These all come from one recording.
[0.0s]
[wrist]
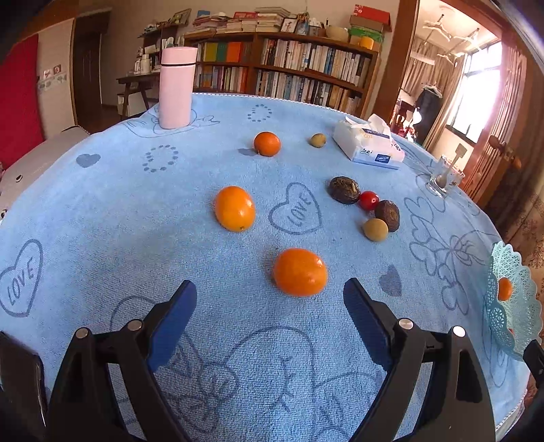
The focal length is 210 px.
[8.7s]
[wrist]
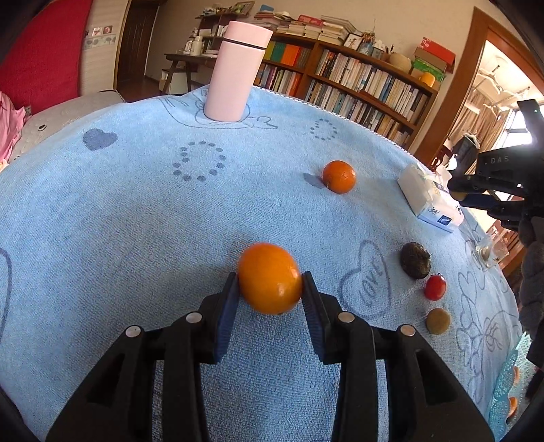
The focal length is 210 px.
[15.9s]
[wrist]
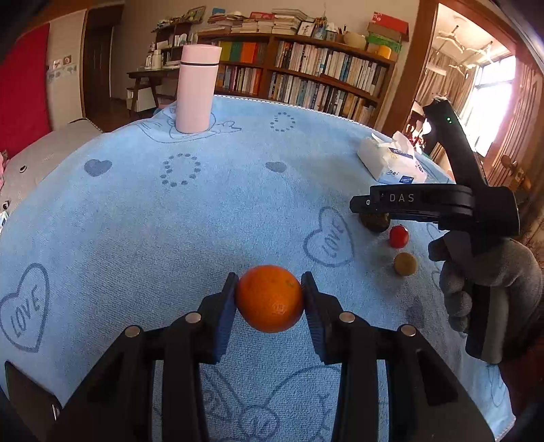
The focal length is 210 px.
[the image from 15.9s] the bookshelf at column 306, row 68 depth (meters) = 1.074
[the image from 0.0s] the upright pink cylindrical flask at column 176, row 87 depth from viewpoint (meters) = 0.278
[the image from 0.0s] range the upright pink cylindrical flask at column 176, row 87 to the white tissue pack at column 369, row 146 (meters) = 0.347
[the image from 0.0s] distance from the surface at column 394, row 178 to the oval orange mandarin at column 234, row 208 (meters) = 0.300
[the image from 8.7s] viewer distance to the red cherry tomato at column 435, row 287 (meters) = 0.155
